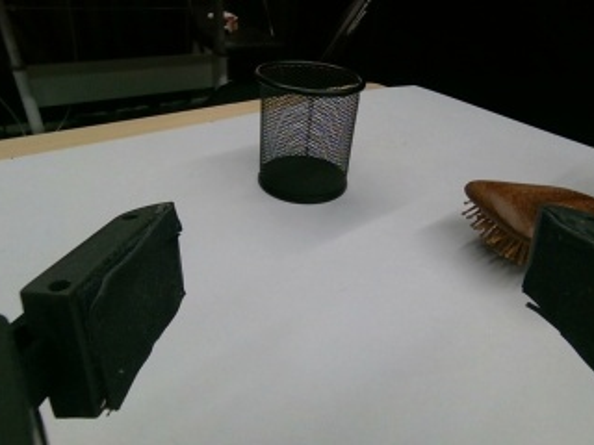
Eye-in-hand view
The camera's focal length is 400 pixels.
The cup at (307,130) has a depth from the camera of 31.3 cm.
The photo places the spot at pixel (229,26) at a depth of 206.5 cm.
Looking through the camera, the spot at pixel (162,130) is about 46.4 cm away.
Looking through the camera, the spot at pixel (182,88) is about 178.8 cm away.
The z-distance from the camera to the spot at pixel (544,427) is 19.3 cm.
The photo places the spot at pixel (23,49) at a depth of 165.2 cm.
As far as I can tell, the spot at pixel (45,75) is 146.4 cm from the camera.
